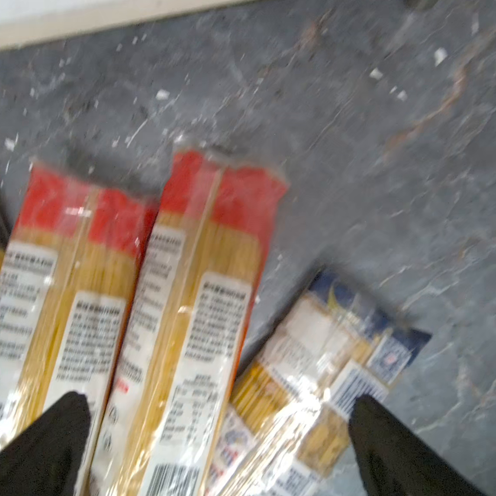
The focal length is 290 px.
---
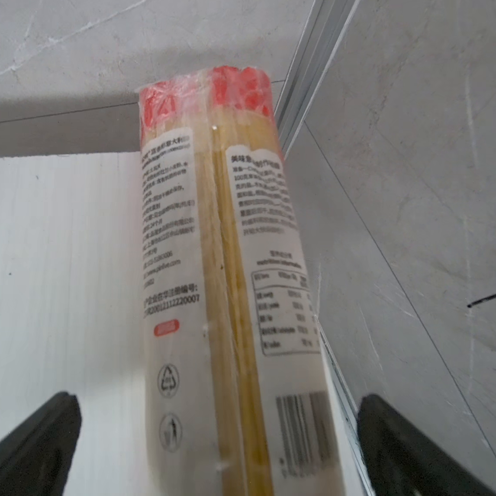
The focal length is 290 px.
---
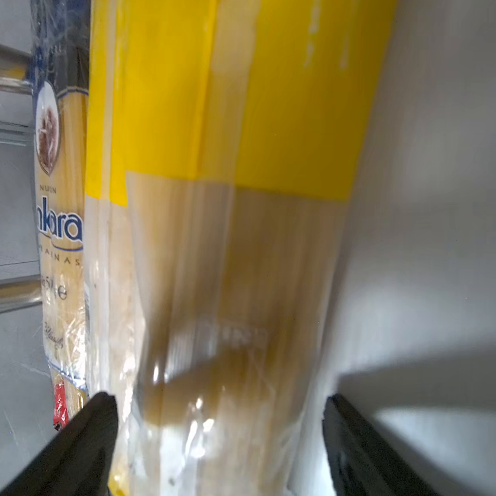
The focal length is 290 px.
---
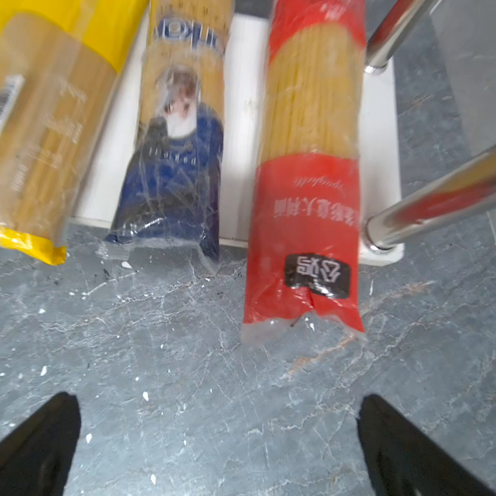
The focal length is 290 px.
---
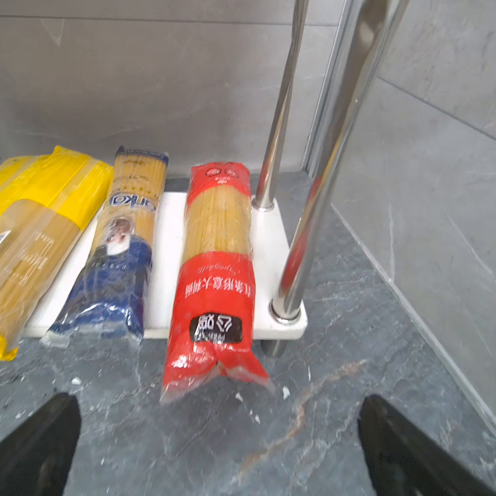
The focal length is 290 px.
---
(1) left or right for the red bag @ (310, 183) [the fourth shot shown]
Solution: Right
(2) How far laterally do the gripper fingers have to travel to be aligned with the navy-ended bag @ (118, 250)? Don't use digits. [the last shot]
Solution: Left nine centimetres
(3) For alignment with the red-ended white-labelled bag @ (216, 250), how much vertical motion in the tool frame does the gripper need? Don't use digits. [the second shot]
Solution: Up three centimetres
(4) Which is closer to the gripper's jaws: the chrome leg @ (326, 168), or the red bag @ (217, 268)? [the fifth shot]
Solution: The chrome leg
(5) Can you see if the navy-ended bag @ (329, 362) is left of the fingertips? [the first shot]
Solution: No
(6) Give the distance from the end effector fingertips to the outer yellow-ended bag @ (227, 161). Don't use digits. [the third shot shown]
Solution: Seven centimetres
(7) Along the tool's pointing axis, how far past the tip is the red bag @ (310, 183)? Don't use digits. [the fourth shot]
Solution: Twelve centimetres
